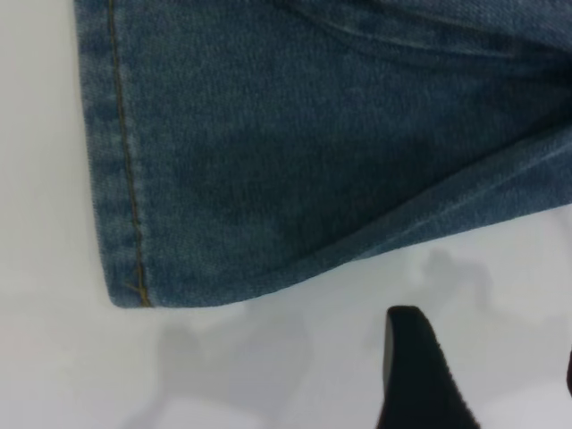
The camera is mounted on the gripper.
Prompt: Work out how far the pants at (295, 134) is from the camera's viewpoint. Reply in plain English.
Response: Roughly 17.4 cm.

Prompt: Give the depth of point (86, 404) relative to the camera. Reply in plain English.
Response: Roughly 17.1 cm from the viewpoint.

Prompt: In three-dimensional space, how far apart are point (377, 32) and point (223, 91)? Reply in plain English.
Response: Close to 5.1 cm.

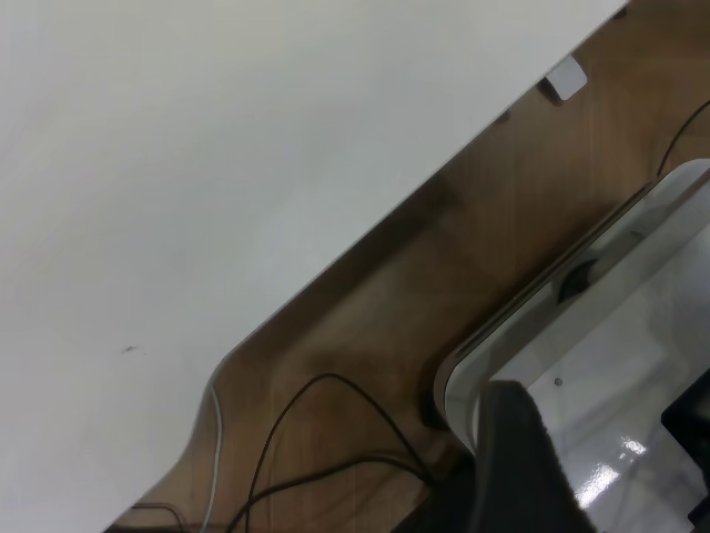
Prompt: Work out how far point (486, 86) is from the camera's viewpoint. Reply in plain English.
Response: Roughly 34.5 cm.

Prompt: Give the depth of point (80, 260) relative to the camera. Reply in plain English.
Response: Roughly 33.3 cm from the viewpoint.

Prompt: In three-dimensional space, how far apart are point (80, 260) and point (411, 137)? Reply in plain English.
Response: Close to 17.3 cm.

